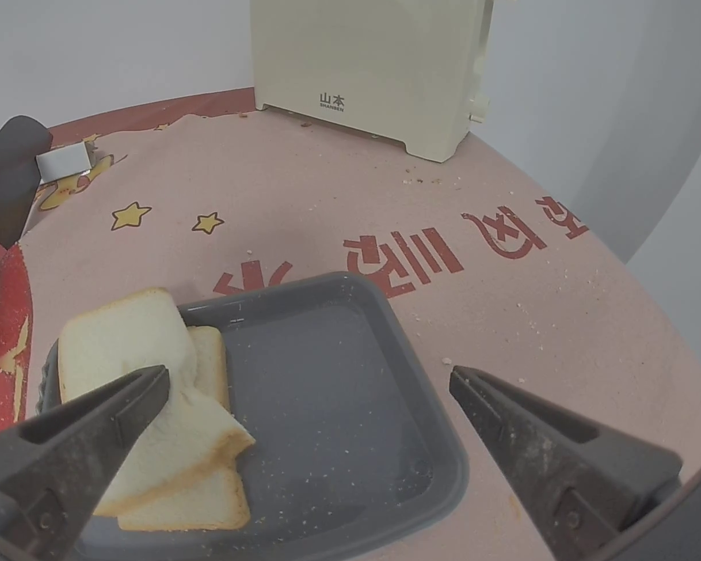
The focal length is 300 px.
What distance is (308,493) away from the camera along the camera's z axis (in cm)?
9.5

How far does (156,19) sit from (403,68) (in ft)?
1.028

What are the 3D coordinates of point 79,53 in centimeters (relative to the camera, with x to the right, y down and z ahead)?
(-33.8, -27.2, 21.1)

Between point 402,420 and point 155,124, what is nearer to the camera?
point 402,420

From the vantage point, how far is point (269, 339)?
131 mm

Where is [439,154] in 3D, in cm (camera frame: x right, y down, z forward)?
(7.9, -10.5, 24.0)

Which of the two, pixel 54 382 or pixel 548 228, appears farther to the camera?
pixel 548 228

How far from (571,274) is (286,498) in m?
0.200

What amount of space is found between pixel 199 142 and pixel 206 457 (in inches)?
10.24

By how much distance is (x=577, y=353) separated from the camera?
0.142 m

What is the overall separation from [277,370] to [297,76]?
0.856 ft

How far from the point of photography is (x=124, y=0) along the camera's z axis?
7.54 inches

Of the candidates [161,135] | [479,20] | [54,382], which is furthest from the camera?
[161,135]

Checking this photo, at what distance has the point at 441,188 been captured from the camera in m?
0.222

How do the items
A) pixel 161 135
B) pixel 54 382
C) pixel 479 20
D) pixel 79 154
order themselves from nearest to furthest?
pixel 54 382 < pixel 479 20 < pixel 79 154 < pixel 161 135

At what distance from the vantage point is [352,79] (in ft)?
0.723

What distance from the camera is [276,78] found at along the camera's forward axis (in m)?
0.253

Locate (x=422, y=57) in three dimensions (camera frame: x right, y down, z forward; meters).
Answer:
(0.059, -0.163, 0.185)

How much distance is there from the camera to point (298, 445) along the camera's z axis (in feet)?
0.348

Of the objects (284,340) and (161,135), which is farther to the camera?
(161,135)

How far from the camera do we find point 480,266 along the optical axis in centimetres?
17.5

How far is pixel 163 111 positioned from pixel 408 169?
302 millimetres

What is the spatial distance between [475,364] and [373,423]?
0.185 feet
